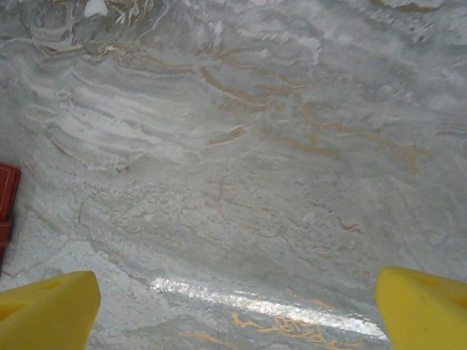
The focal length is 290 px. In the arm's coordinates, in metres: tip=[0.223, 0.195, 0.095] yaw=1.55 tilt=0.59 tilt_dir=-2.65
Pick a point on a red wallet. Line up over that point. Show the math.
Red wallet: at (10, 174)
Where the gripper would land: (279, 242)
Gap right in the picture ≈ -0.210 m
Gap up in the picture ≈ 0.048 m
Picture right, in the arm's axes = (cos(yaw), sin(yaw)) = (cos(1.55), sin(1.55)) = (0.021, 1.000)
Picture up, in the arm's axes = (-sin(yaw), cos(yaw)) = (-1.000, 0.021)
Move = gap right · picture right + gap up · picture up = -0.210 · (0.021, 1.000) + 0.048 · (-1.000, 0.021) = (-0.052, -0.209) m
New position = tip + move = (0.223, 0.195) + (-0.052, -0.209) = (0.171, -0.014) m
Length of the move = √((-0.052)² + (-0.209)²) = 0.215 m
Lined up before moving (within 0.02 m)? 0.215 ≥ 0.02, so no
